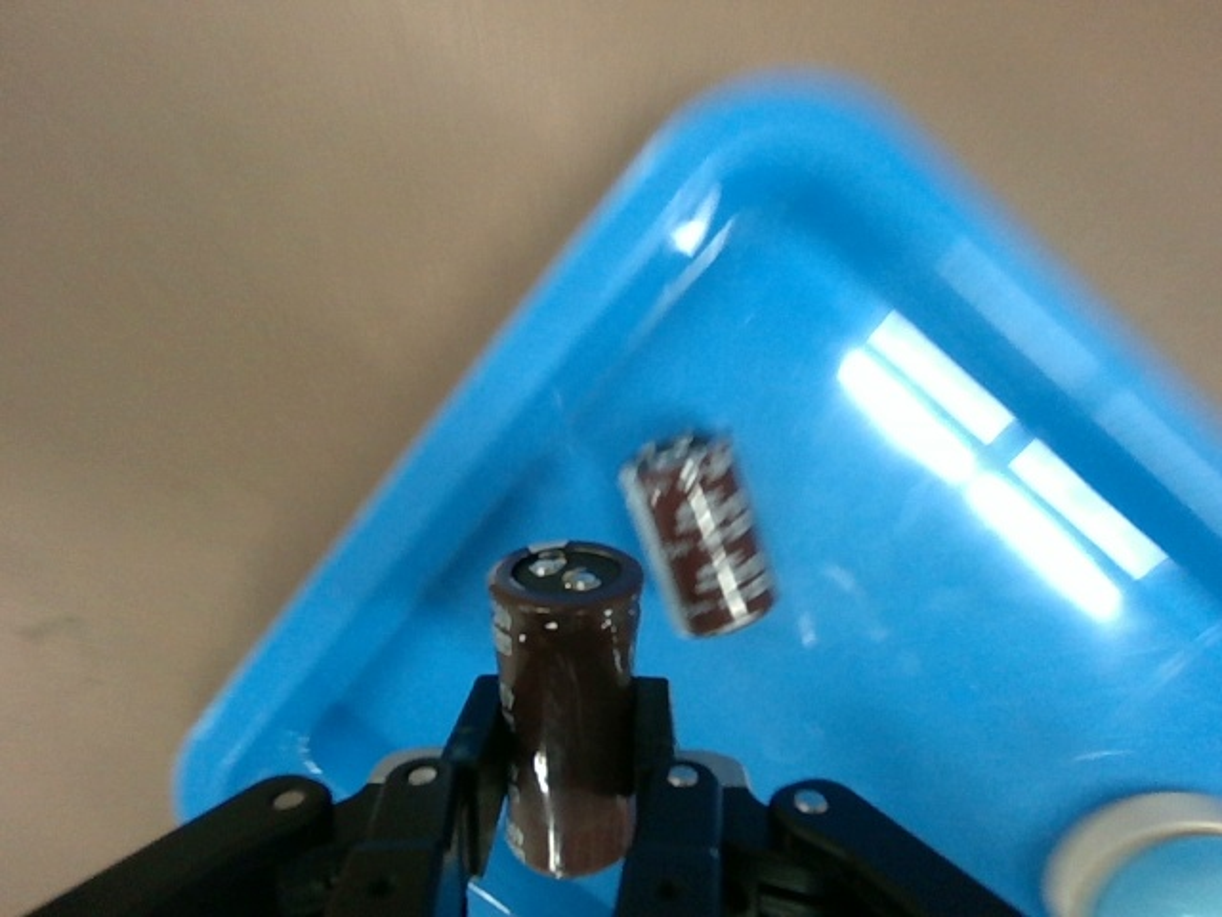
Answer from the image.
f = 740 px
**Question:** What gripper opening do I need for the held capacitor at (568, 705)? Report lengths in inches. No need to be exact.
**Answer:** Just about 1 inch.

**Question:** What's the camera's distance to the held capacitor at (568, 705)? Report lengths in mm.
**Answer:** Somewhere near 130 millimetres.

